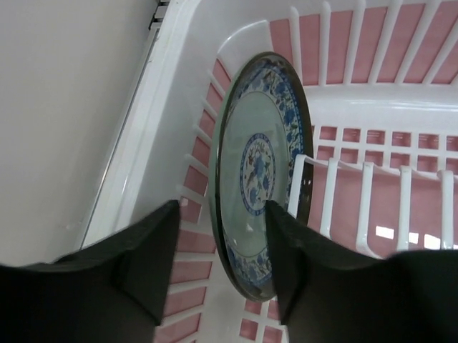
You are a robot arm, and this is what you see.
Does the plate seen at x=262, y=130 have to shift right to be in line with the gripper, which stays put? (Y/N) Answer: N
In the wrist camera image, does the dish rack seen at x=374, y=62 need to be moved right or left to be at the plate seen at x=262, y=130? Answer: left
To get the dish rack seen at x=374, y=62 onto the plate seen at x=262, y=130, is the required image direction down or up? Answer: down
